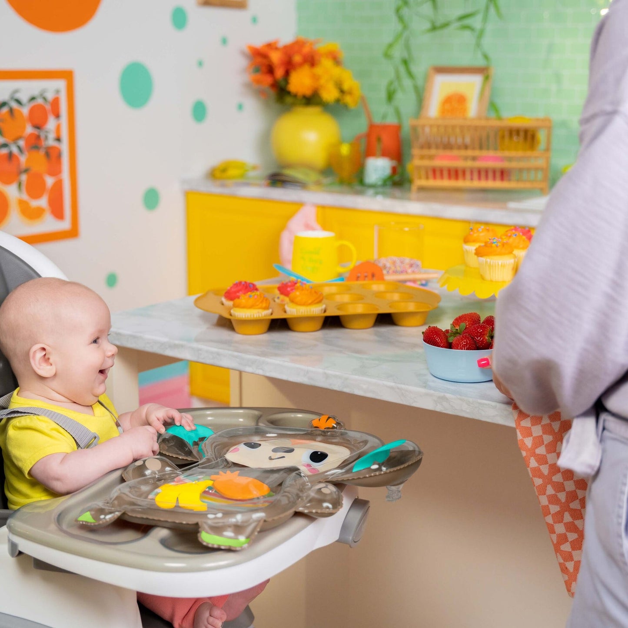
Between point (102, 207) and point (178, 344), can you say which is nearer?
point (178, 344)

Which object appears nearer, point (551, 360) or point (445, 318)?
point (551, 360)

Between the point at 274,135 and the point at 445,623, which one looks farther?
the point at 274,135

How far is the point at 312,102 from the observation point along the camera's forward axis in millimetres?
3447

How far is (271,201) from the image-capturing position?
313 centimetres

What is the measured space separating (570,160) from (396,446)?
7.97 feet

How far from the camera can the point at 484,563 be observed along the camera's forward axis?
61.4 inches

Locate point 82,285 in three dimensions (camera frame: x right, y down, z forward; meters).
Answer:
(-0.34, -0.04, 1.23)

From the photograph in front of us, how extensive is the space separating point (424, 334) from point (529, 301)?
1.61ft

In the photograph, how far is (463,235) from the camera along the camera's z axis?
273cm

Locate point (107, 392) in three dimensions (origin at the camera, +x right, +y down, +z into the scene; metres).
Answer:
(-0.38, 0.15, 1.54)

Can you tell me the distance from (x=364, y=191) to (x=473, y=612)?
185 centimetres

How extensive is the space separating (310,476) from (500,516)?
0.62m

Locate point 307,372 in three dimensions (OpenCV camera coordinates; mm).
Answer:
(-10, 94, 1340)

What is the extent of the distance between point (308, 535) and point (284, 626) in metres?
0.95

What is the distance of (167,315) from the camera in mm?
1655

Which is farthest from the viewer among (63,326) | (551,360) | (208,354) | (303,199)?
(303,199)

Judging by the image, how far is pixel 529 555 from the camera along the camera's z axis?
1.51m

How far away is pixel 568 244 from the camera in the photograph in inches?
31.7

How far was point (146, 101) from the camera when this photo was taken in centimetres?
304

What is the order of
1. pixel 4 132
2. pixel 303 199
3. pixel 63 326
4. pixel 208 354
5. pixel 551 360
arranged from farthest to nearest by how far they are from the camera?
pixel 303 199
pixel 4 132
pixel 208 354
pixel 63 326
pixel 551 360

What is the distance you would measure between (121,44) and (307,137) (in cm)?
85

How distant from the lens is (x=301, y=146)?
134 inches
